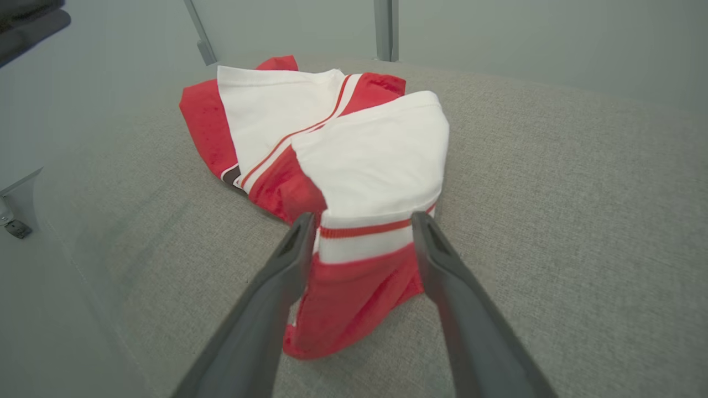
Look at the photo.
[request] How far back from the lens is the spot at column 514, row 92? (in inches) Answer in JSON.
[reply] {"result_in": 11.8}
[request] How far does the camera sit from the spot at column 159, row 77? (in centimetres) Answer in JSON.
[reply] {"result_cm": 104.1}
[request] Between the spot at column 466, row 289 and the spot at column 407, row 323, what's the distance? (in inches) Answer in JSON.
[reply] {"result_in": 3.4}
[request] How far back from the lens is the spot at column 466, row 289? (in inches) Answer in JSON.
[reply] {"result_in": 2.9}
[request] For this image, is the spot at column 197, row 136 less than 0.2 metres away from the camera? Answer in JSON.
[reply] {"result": false}
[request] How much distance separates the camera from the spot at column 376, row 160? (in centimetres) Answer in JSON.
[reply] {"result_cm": 15.0}
